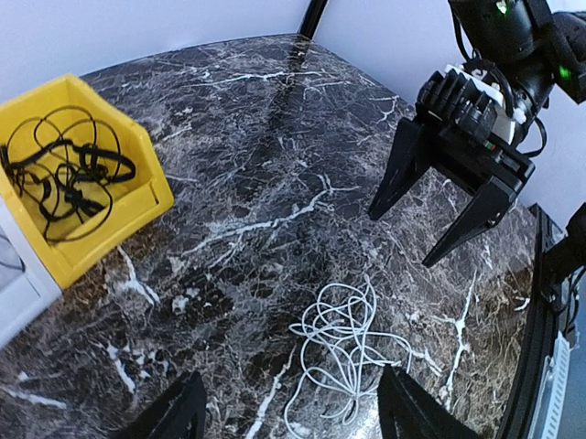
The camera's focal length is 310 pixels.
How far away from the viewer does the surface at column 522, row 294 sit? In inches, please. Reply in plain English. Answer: The distance between the lens and the surface at column 522, row 294 is 14.5 inches.
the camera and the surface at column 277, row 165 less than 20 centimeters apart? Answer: no
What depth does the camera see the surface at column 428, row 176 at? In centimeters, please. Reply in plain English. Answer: The surface at column 428, row 176 appears at a camera distance of 45.9 centimeters.
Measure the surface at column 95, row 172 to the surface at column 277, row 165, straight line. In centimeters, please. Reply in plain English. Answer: The distance separating the surface at column 95, row 172 and the surface at column 277, row 165 is roughly 20.1 centimeters.
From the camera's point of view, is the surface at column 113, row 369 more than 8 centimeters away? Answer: yes
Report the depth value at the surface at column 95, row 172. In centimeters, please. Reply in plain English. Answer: The estimated depth of the surface at column 95, row 172 from the camera is 24.7 centimeters.
